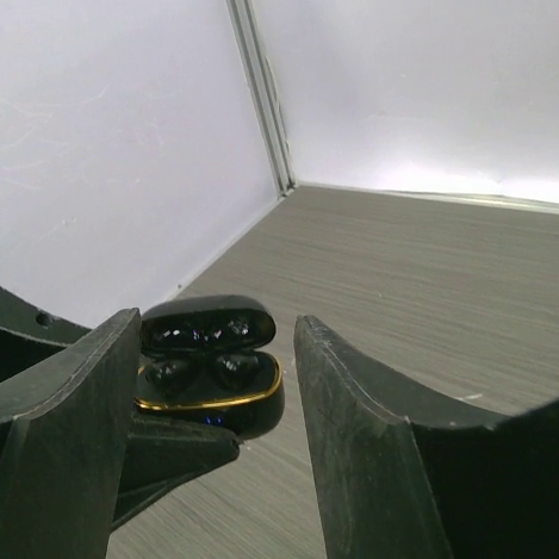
The estimate for the length of the black earbud at pixel (234, 371) is 17 mm.
From the image, the width of the black earbud at pixel (234, 371) is estimated at 12 mm.
